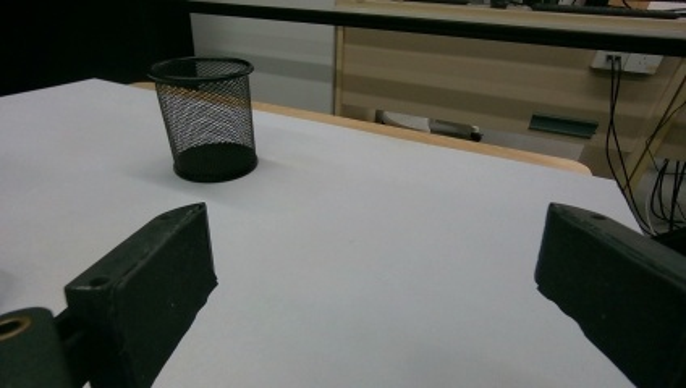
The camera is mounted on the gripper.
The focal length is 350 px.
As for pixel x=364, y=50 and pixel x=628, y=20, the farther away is pixel x=364, y=50.
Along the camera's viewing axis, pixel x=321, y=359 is 18 cm out.
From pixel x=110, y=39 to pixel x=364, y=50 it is 102 cm.
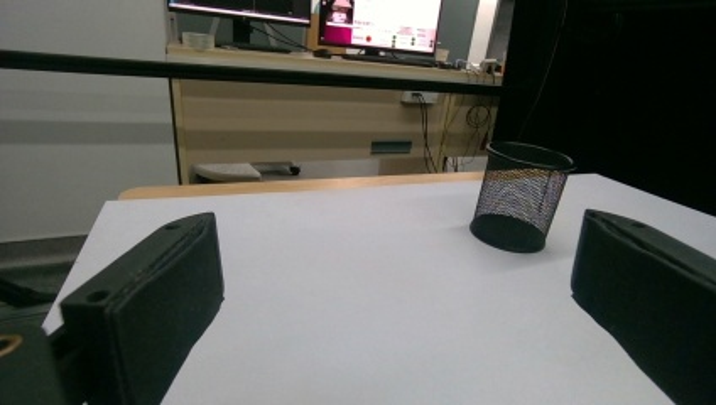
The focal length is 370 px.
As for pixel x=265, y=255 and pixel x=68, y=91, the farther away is pixel x=68, y=91.
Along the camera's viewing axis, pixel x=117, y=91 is 119 cm out.
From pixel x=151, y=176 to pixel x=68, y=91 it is 35 cm.
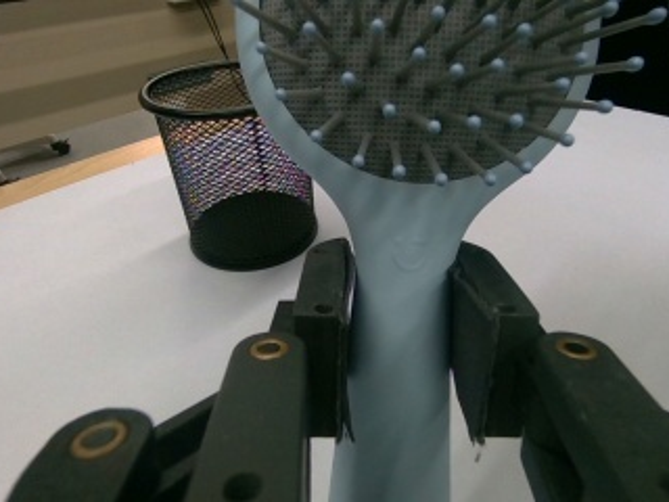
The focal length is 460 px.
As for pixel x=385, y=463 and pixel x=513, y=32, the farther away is pixel x=385, y=463.
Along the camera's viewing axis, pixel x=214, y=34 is 143 cm out.
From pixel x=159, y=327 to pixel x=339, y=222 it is 13 cm.
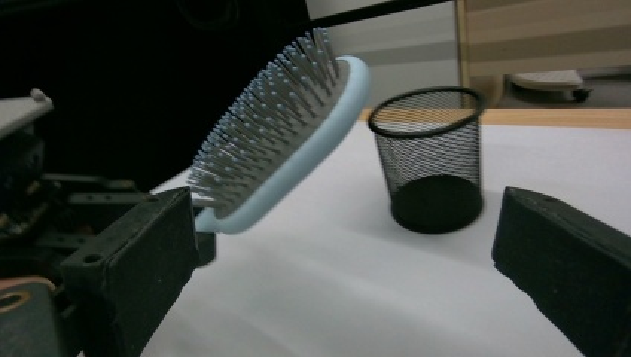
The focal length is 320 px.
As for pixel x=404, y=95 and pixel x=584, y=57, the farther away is pixel x=584, y=57.
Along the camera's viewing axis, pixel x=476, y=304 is 21 cm out.
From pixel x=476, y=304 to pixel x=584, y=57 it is 134 cm.
